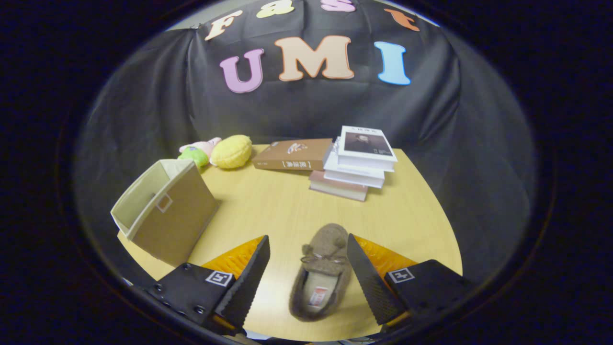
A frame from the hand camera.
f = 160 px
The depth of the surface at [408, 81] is 20 in.
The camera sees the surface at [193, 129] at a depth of 33 in.
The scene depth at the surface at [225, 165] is 21 in.
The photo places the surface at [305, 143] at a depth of 23 in.
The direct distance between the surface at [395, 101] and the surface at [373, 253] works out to 31 in.
